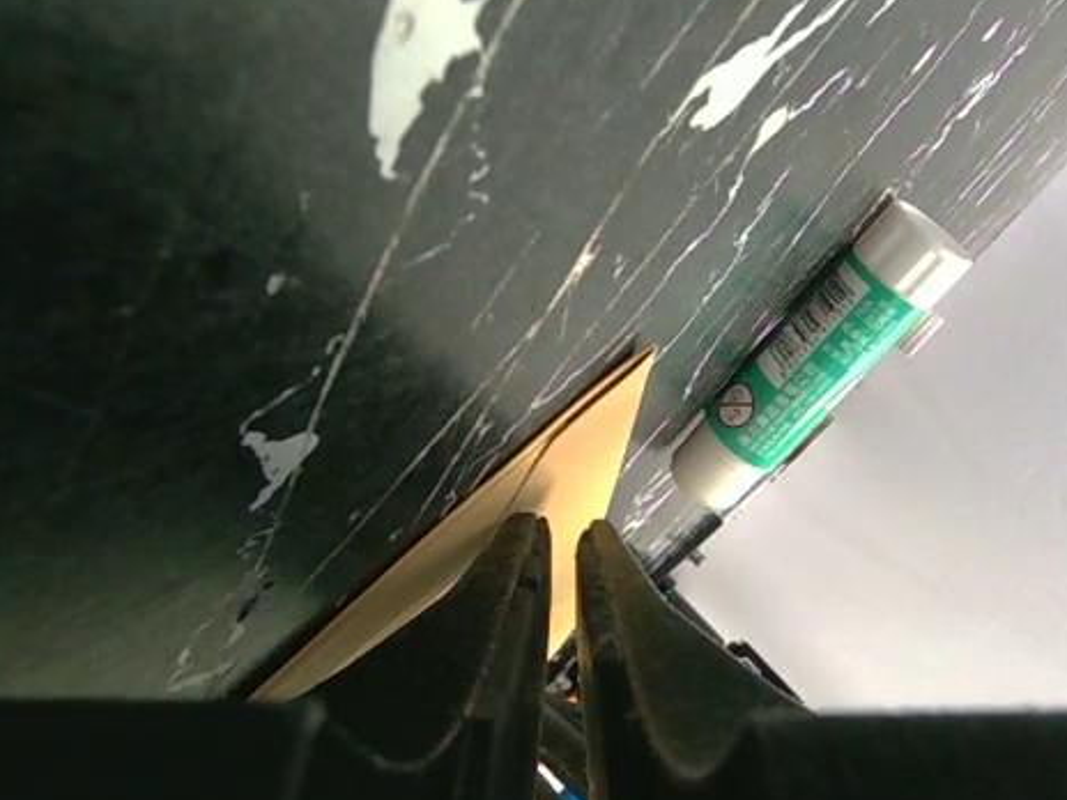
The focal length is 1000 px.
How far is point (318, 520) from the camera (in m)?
0.086
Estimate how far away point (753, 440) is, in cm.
21.0
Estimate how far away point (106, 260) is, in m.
0.041
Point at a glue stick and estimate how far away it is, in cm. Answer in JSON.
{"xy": [861, 311], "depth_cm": 19.4}
